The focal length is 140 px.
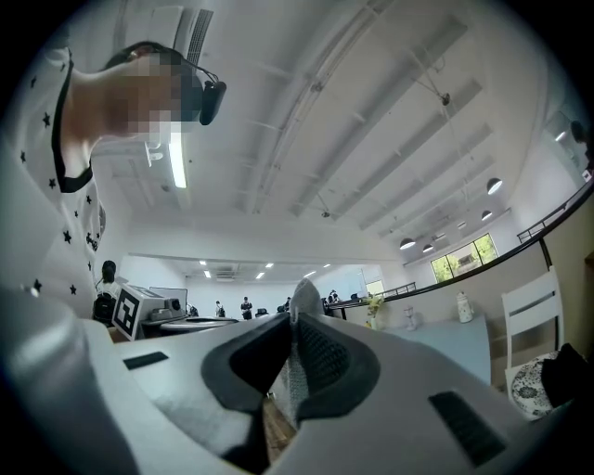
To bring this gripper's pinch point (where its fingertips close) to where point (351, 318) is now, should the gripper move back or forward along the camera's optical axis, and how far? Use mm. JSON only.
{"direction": "forward", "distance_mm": 1250}

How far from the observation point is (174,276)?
4.535 meters

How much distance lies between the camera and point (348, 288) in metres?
5.297

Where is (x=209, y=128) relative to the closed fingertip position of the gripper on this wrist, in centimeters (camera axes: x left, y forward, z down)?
(131.1, 143.8, -176.1)

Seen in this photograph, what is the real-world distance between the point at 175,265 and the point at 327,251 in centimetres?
595.3

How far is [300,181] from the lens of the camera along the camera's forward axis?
3.009 m

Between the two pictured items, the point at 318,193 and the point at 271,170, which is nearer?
the point at 271,170

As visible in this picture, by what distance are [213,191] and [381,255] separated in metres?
5.932

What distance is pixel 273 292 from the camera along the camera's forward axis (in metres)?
6.113

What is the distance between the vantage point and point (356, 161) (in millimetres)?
2783

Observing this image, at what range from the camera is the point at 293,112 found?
58.16 inches

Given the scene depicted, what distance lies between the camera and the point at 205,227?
2.749 m

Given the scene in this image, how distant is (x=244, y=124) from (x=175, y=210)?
95.02 inches

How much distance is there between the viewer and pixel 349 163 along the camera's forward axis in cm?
281.2

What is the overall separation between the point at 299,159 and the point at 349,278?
15.755ft

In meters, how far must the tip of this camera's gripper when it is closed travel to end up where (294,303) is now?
0.007

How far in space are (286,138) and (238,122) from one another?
75.6 centimetres

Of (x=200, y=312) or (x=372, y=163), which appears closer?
(x=372, y=163)

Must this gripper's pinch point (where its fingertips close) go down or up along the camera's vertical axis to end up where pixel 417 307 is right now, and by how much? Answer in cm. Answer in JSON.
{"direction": "down", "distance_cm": 44.1}

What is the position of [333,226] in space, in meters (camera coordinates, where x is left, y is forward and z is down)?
(-1.194, 4.494, -0.507)

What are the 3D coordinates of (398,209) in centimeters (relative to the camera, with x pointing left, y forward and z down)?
(-350.9, 416.8, -114.9)

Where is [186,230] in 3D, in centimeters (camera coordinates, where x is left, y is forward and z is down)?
(238.3, 253.3, -25.3)

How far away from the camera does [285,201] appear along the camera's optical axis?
3528 millimetres

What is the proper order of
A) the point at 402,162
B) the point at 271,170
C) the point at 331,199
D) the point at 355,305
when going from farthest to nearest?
the point at 331,199 → the point at 402,162 → the point at 271,170 → the point at 355,305

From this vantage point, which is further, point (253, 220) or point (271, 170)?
point (253, 220)

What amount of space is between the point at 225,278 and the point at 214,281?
64.3 cm

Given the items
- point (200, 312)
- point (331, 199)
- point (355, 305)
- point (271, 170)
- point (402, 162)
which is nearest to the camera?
point (355, 305)
